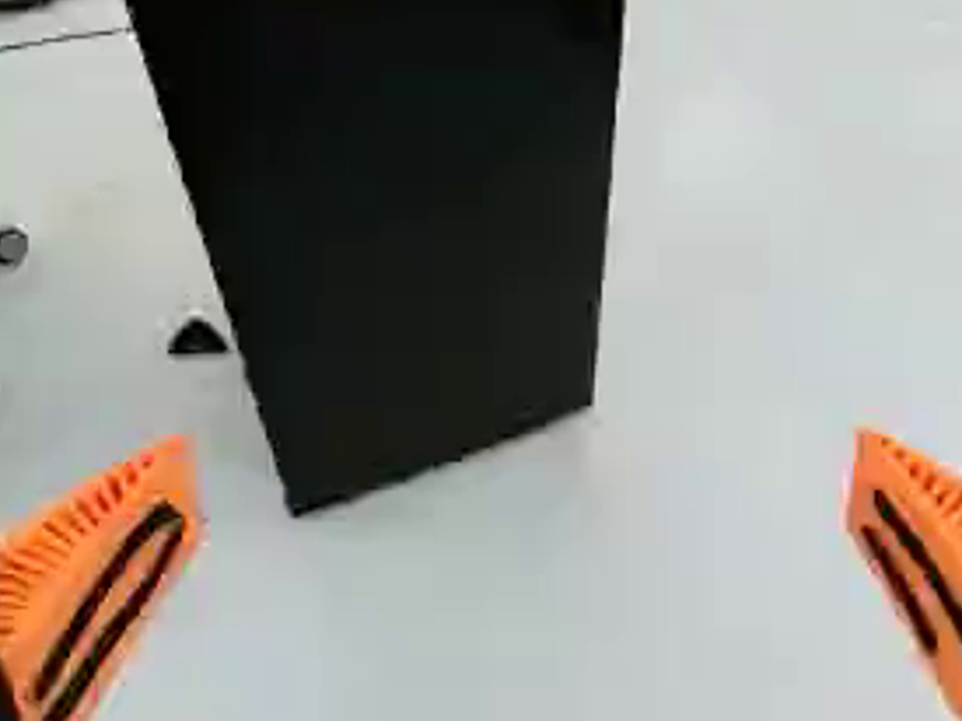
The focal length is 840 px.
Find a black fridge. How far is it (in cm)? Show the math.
Position in the image: (383, 169)
Edges: (193, 210), (612, 112)
Apparent span = sqrt((612 - 193)**2 + (210 - 112)**2) = 430 px
True span ~ 43.7 cm
Distance from the camera = focal length * true span / apparent span = 840 * 43.7 / 430 = 85.4 cm
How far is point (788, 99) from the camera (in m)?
1.913
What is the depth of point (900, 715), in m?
0.912
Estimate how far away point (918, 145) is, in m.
1.784
